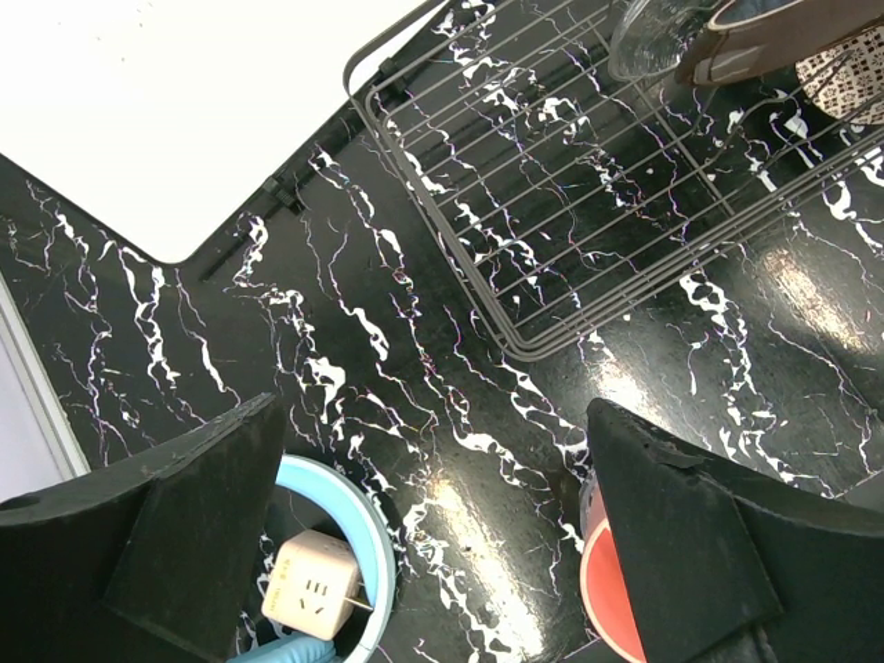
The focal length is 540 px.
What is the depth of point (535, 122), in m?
0.468
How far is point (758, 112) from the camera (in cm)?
44.2
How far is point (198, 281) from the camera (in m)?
0.495
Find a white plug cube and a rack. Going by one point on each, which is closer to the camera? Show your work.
White plug cube: pixel (314, 579), depth ≈ 38.9 cm
Rack: pixel (572, 189), depth ≈ 45.6 cm
Comparison: 38.9 < 45.6
Closer to the camera: white plug cube
